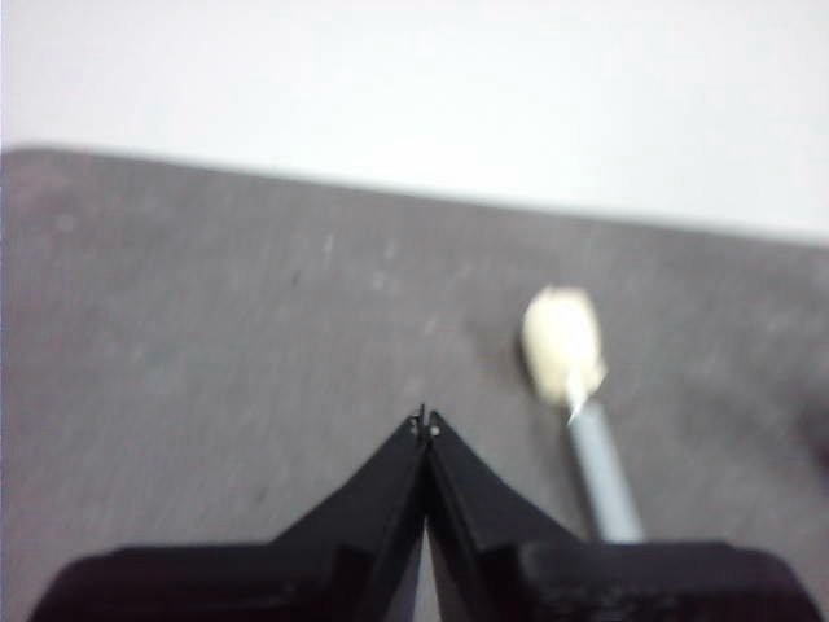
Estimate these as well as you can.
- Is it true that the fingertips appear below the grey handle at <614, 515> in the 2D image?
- no
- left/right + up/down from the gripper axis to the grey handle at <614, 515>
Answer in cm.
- 10.2 centimetres to the right and 14.5 centimetres down
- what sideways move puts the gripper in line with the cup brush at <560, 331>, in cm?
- 9.8 centimetres to the right
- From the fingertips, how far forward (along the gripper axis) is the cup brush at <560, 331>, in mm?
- ~290 millimetres
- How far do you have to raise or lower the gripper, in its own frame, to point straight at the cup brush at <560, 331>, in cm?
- 9.2 centimetres down
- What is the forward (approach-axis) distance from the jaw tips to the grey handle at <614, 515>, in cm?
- ~15.7 centimetres
